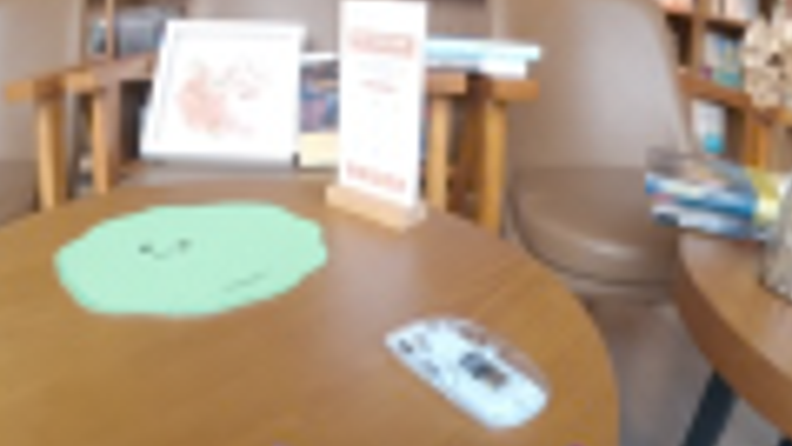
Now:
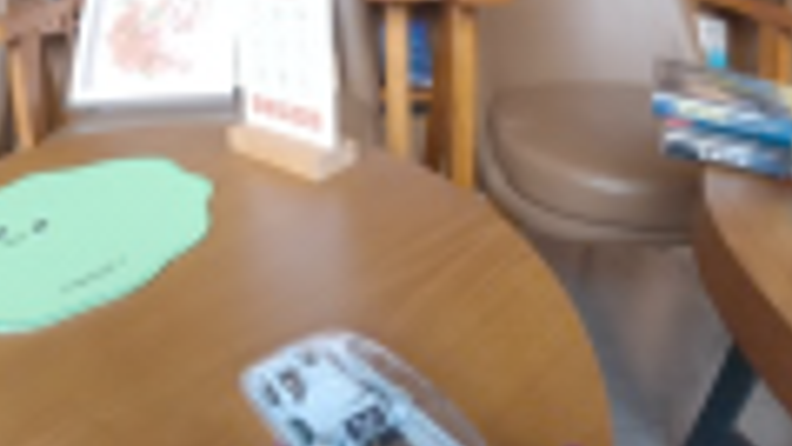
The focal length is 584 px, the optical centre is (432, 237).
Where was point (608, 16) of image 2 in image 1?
[613, 108]
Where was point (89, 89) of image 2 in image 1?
[159, 142]
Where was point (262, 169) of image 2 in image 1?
[354, 219]
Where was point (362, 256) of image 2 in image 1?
[444, 280]
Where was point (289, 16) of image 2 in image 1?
[385, 107]
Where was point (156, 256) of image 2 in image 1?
[293, 272]
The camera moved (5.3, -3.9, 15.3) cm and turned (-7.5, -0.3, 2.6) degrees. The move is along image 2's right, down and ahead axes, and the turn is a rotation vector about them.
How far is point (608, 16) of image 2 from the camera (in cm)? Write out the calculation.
In image 1: (613, 108)
Lens distortion: too large to triangulate
Depth ~ 100.0 cm
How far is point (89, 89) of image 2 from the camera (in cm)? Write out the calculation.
In image 1: (159, 142)
Lens distortion: too large to triangulate
Depth ~ 83.5 cm
